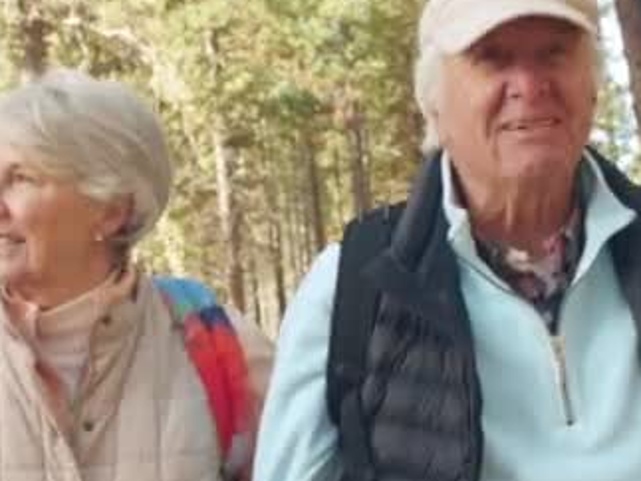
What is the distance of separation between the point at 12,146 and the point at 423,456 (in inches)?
37.6

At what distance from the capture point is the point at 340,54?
921 inches

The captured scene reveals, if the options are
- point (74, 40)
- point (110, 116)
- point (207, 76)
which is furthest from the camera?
point (207, 76)

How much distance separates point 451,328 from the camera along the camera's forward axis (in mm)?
1936

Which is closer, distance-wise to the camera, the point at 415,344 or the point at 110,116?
the point at 415,344

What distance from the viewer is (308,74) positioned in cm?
2330

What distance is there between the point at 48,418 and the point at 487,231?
842mm

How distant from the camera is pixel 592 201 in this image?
2101mm

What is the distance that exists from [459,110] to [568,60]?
189mm

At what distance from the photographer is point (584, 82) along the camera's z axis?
2.07 meters

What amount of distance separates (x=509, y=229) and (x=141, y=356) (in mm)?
742

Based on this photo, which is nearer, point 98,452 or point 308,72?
point 98,452

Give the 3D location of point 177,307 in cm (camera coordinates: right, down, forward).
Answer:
(-28, 13, 247)

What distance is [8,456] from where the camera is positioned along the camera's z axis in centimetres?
222

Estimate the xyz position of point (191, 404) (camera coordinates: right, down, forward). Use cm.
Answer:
(-24, 31, 234)

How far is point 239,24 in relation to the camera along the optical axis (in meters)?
20.1

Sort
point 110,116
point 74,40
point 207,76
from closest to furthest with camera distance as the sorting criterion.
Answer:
point 110,116 < point 74,40 < point 207,76

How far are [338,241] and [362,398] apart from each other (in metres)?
0.30

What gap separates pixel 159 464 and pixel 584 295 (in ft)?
2.69

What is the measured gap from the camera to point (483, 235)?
82.6 inches

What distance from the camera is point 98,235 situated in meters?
2.39

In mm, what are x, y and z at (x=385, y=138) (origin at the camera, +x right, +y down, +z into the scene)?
(1457, -2282, 28176)

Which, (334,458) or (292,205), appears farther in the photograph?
(292,205)
